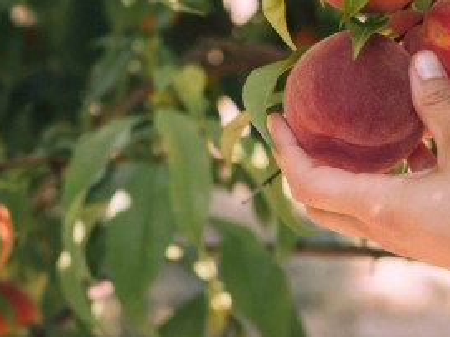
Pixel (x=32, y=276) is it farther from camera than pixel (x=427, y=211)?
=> Yep
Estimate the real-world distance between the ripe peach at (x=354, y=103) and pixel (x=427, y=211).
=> Roughly 2.5 inches
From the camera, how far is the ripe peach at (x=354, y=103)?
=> Roughly 43.5 inches
